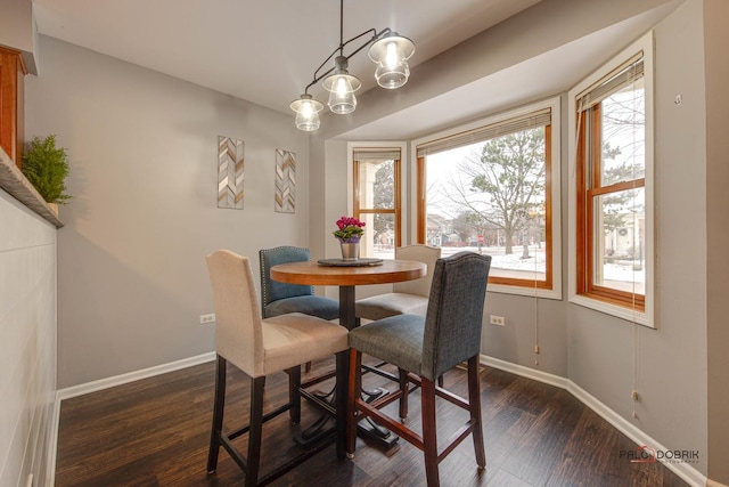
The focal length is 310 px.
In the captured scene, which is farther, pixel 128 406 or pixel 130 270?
pixel 130 270

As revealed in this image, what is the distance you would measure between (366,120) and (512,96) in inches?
52.6

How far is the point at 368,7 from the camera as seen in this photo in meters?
1.95

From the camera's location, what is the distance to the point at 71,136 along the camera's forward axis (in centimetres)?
227

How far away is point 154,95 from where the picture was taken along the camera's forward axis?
103 inches

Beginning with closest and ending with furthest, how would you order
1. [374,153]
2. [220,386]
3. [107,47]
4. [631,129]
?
[220,386], [631,129], [107,47], [374,153]

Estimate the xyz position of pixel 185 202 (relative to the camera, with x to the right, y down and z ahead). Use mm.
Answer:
(-1624, -371, 2789)

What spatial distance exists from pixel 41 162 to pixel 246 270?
1.83 m

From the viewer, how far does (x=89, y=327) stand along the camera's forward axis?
92.1 inches

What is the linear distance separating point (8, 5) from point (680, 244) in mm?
3971

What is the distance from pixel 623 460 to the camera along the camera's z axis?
5.21 ft

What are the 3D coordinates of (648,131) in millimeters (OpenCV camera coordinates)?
(1543, -606, 1673)

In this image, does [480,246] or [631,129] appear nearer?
[631,129]

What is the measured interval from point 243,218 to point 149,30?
1617 mm

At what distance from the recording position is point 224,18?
6.70 feet

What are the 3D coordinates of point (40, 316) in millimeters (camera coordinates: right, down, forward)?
(-1416, 319, 1347)

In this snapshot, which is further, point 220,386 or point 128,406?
point 128,406

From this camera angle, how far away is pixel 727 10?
135 cm

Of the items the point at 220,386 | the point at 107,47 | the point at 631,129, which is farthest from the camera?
the point at 107,47

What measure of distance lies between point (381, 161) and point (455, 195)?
3.30ft

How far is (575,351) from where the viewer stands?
88.7 inches

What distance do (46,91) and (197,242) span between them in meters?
1.45

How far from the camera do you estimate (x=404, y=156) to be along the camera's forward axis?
3.50 m
